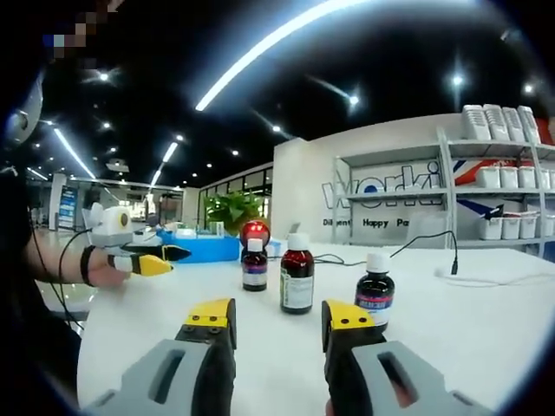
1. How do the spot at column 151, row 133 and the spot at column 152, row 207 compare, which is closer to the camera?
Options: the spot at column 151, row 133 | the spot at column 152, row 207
the spot at column 151, row 133
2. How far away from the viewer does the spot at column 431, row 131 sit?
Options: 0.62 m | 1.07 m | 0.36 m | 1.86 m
1.86 m
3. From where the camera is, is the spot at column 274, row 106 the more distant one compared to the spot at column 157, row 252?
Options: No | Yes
Yes
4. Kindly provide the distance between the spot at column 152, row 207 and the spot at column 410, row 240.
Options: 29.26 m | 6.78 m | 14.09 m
6.78 m
